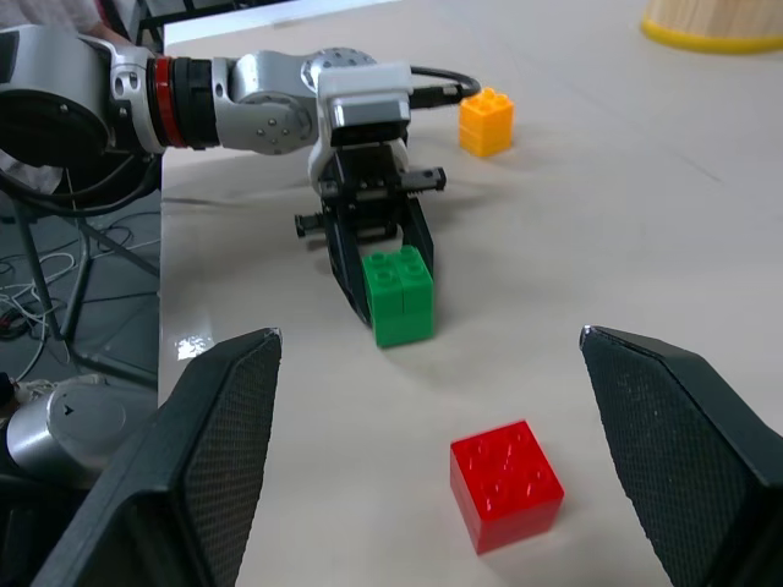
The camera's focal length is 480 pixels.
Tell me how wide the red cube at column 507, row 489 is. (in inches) 1.5 in
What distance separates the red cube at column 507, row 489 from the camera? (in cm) 16.9 cm
